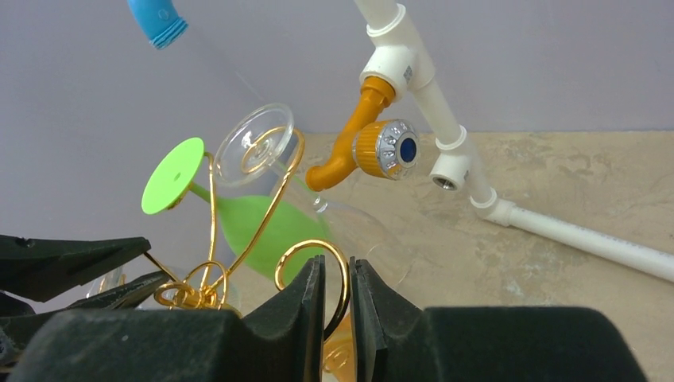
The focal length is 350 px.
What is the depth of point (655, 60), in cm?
36.1
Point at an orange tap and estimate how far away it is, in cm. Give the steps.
Pixel: (328, 174)
Edges: (319, 190), (386, 82)
Apparent span = sqrt((386 - 319)^2 + (190 - 82)^2) = 127 px
True span ≈ 9.7 cm
Depth = focal length * true span / apparent span = 350 * 9.7 / 127 = 26.7 cm
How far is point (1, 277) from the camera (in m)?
0.189
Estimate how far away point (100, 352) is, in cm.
3.1
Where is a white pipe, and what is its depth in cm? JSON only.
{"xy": [633, 255], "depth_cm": 35.1}
